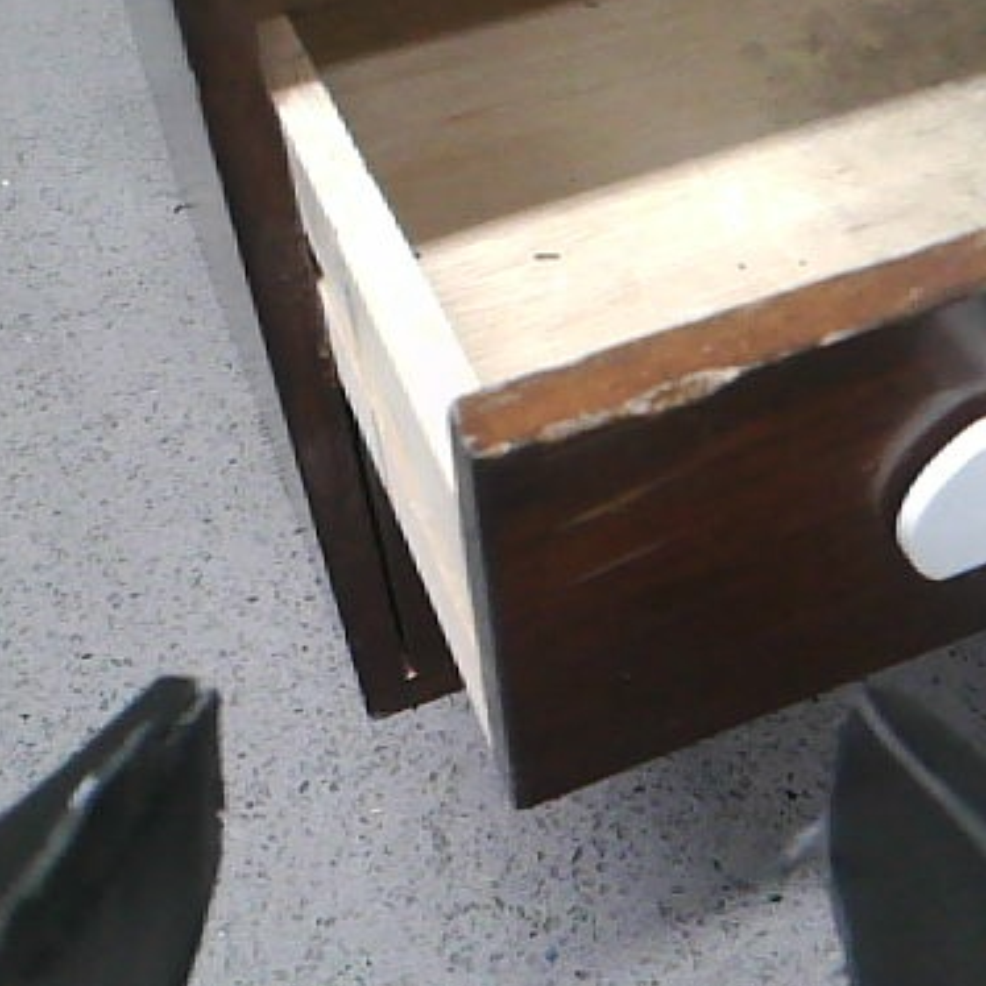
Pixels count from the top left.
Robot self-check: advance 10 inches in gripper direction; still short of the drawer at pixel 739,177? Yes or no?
No.
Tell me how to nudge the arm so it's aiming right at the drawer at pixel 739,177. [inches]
Right by 2.0 inches, up by 0.7 inches.
